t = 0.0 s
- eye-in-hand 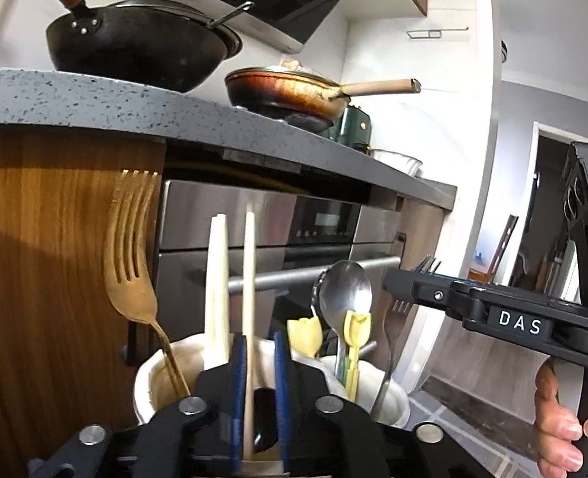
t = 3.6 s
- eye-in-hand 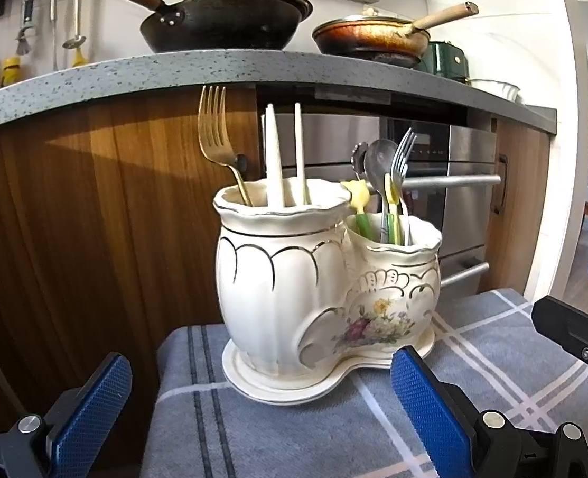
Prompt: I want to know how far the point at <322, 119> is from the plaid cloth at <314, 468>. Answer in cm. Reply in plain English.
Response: The real-world distance between the point at <322, 119> and the plaid cloth at <314, 468> is approximately 42.3 cm.

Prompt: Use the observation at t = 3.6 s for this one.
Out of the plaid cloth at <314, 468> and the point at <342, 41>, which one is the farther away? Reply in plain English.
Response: Between the plaid cloth at <314, 468> and the point at <342, 41>, the one lying at greater depth is the point at <342, 41>.

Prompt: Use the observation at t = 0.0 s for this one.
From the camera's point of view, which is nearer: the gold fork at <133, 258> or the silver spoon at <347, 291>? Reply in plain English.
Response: Looking at the gold fork at <133, 258> and the silver spoon at <347, 291>, the camera sits closer to the gold fork.

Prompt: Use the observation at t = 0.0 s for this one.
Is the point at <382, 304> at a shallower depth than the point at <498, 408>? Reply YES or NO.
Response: YES

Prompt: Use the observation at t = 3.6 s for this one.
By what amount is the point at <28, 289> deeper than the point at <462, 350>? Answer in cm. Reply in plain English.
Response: With the point at <462, 350> set to zero depth, the point at <28, 289> sits at 5.0 cm.

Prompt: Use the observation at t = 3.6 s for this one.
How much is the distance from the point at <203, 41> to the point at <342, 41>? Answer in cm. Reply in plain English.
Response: As the crow flies, the point at <203, 41> to the point at <342, 41> is 35.8 cm.

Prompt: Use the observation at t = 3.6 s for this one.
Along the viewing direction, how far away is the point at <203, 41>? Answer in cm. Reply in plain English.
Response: The depth at the point at <203, 41> is 52.2 cm.

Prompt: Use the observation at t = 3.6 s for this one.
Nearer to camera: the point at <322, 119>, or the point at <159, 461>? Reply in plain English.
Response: Of the point at <322, 119> and the point at <159, 461>, the camera is closer to the point at <159, 461>.

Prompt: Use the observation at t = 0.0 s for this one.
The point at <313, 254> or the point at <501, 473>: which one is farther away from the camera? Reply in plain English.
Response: Between the point at <313, 254> and the point at <501, 473>, the object deeper in the scene is the point at <313, 254>.

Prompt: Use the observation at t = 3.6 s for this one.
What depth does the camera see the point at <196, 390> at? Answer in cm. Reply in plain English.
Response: The estimated depth of the point at <196, 390> from the camera is 23.5 cm.

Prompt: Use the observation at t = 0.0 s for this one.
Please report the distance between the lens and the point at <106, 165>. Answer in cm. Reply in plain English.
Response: The depth of the point at <106, 165> is 25.2 cm.

